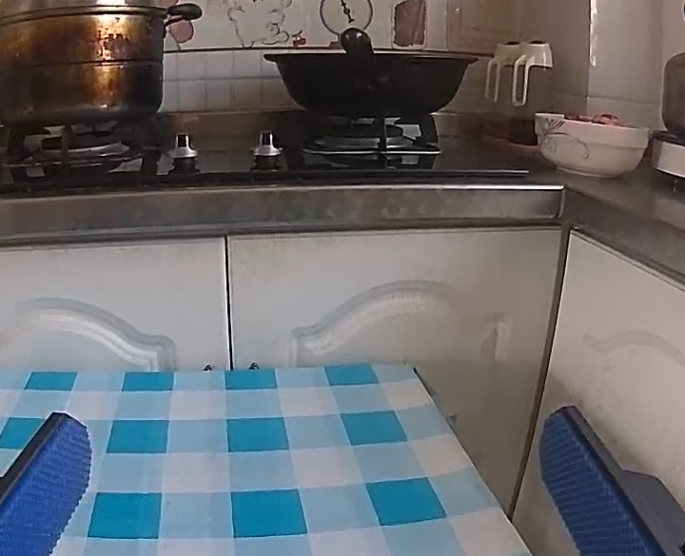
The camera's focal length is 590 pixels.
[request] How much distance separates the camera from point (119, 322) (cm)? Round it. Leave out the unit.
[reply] 62
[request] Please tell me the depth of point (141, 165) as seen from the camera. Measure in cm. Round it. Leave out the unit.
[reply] 68
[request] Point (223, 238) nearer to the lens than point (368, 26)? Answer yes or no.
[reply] Yes
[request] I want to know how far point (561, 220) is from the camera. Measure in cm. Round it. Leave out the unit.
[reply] 67
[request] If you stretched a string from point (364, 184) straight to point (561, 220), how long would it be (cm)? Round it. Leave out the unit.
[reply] 25
